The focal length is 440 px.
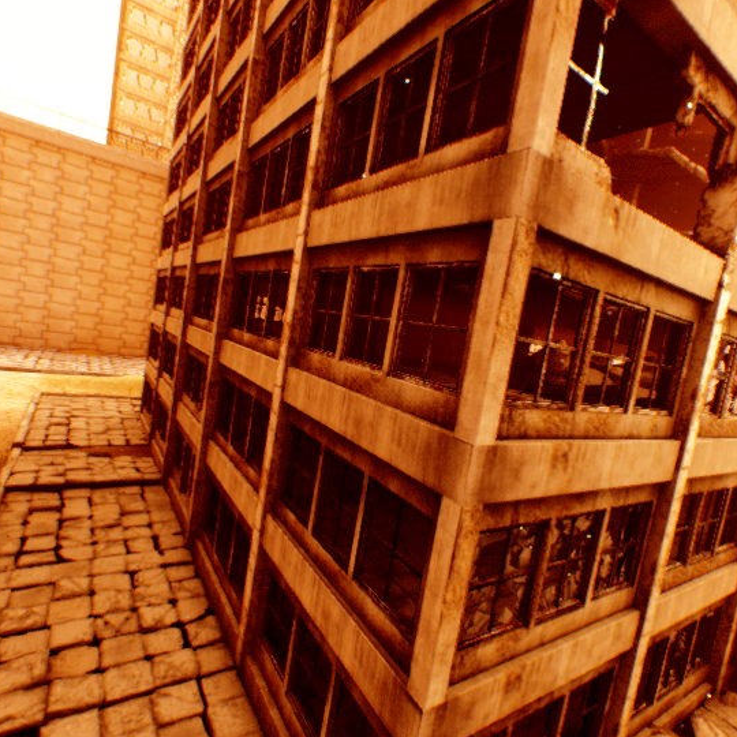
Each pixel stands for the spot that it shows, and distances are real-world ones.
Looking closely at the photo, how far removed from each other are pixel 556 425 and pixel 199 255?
14468mm

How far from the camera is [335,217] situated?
7498 mm

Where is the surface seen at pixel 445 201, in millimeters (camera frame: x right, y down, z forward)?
(915, -1992, 5201)

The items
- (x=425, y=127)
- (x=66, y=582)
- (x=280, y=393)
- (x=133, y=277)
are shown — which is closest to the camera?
(x=425, y=127)

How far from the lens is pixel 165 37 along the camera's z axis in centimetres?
4771

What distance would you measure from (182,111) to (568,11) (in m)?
25.2

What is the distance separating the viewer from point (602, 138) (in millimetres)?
8933

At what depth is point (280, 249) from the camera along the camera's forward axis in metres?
9.48

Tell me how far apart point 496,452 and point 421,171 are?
379 cm

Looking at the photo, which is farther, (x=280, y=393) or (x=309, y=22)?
(x=309, y=22)

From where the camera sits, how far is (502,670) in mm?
5573

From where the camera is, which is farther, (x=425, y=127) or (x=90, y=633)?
(x=90, y=633)

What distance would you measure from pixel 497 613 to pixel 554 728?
2016mm

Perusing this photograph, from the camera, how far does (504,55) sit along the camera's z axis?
22.6 ft

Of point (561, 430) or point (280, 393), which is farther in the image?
point (280, 393)

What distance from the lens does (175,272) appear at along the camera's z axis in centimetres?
2081

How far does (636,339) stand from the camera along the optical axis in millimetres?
6334

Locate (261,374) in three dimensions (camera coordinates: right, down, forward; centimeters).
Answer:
(-241, 14, 979)

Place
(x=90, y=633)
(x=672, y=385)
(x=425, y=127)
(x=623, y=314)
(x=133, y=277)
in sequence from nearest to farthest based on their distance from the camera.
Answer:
(x=425, y=127), (x=672, y=385), (x=90, y=633), (x=623, y=314), (x=133, y=277)

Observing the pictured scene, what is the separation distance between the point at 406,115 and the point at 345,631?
294 inches

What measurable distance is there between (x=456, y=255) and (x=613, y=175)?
54.3 feet

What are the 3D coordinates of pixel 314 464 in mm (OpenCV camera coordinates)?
(-1541, 2737, 12425)

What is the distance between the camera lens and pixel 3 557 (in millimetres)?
11417
